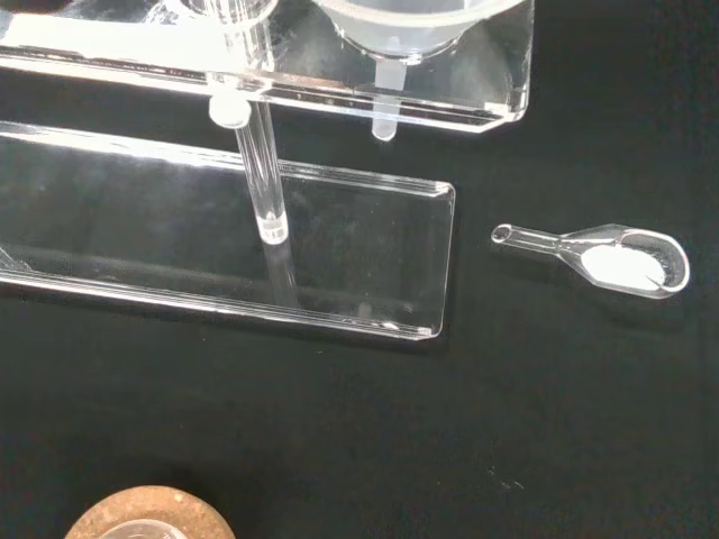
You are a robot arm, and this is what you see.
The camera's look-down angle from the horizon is 67 degrees.
